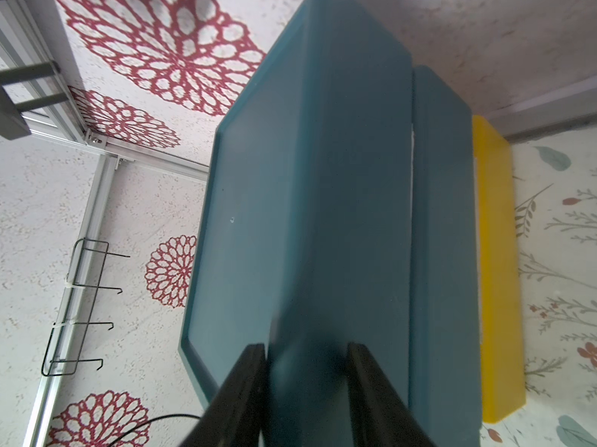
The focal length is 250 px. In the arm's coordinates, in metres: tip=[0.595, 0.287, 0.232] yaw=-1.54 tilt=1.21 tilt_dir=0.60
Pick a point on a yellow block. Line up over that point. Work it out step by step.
Yellow block: at (502, 355)
Spot straight below the gripper: (306, 360)
Gap right in the picture ≈ 0.005 m
Gap up in the picture ≈ 0.000 m
Picture right, in the arm's axes = (cos(yaw), sin(yaw)) = (cos(-1.54), sin(-1.54)) = (0.031, -1.000)
Picture up, in the arm's axes = (-sin(yaw), cos(yaw)) = (1.000, 0.031)
Move = gap right × picture right + gap up × picture up = 0.005 × (0.031, -1.000) + 0.000 × (1.000, 0.031) = (0.000, -0.005) m
Goal = tip + move = (0.595, 0.287) + (0.000, -0.005) = (0.595, 0.282) m
Distance to move = √(0.000² + (-0.005)²) = 0.005 m
Lined up before moving (within 0.02 m)? 0.005 < 0.02, so yes
